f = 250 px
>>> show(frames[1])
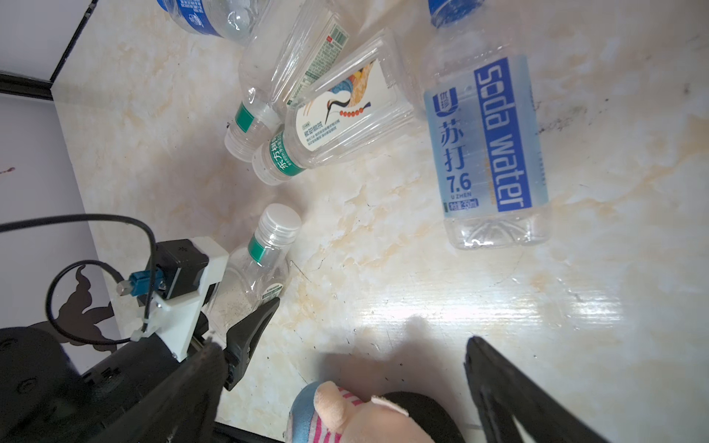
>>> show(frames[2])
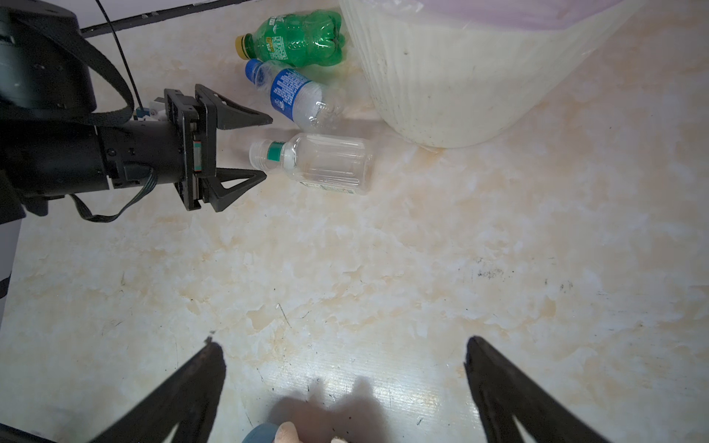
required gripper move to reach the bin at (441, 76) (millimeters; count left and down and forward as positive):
(-71, -88, +134)
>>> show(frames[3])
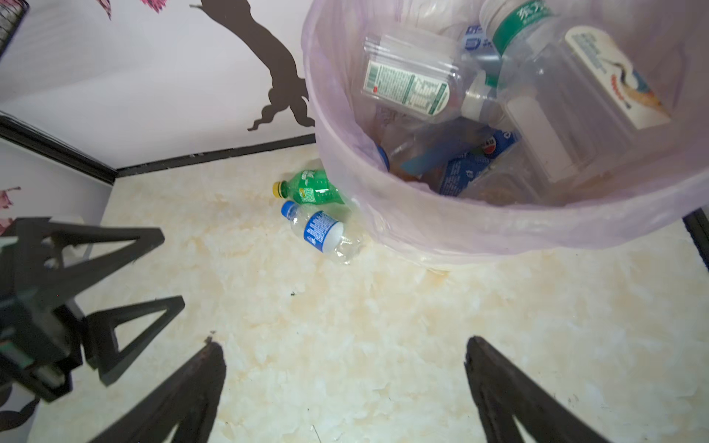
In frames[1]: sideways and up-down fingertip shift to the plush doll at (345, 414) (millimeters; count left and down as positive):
(-3, +173)
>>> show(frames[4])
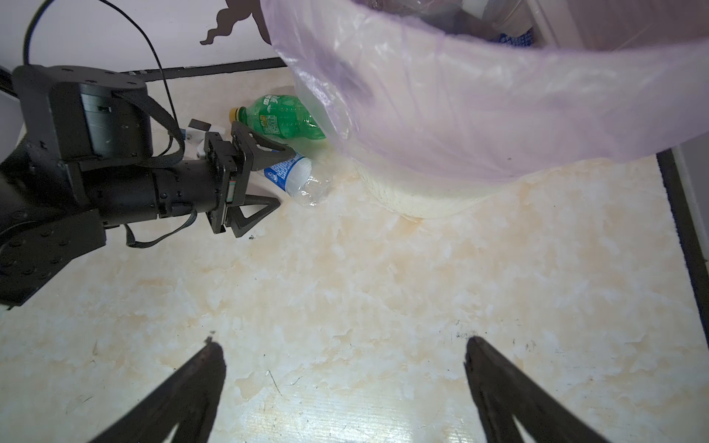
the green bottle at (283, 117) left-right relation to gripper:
left
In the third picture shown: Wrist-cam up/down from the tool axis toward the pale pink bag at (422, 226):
up
